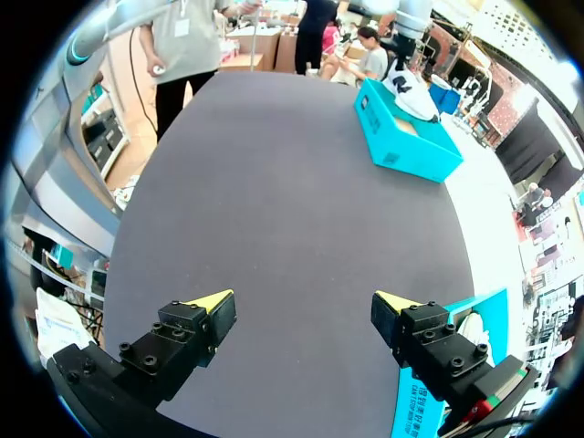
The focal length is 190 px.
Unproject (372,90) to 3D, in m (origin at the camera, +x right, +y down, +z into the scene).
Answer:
(0.226, -0.442, 0.494)

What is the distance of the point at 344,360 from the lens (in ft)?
0.923

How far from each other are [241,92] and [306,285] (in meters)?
0.701

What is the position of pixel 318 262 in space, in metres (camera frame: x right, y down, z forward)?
(0.026, 0.071, 0.357)

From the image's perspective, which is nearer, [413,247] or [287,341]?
[287,341]

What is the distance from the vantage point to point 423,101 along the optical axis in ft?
1.272

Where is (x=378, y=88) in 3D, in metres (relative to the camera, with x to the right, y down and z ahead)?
(0.294, -0.540, 0.585)

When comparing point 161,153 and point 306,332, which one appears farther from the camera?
point 161,153

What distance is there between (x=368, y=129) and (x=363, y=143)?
5.7cm

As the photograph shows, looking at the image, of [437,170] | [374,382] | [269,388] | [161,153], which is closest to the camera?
[269,388]

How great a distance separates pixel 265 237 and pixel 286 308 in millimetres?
137

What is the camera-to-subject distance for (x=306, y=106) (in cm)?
58.9

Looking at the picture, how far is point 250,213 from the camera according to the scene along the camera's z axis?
375mm

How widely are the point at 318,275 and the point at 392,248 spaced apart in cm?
18.5

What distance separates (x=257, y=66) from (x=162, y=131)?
135.1cm

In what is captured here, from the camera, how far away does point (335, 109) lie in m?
0.612

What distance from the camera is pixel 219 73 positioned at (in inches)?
25.91

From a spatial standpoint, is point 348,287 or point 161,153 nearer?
point 348,287

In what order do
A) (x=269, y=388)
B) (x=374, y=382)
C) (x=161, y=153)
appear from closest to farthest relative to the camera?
(x=269, y=388), (x=374, y=382), (x=161, y=153)

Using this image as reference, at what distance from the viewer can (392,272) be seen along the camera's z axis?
376mm

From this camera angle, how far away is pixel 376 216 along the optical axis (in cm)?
42.9

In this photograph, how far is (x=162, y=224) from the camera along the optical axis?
32.5cm

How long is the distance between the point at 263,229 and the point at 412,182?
0.465m
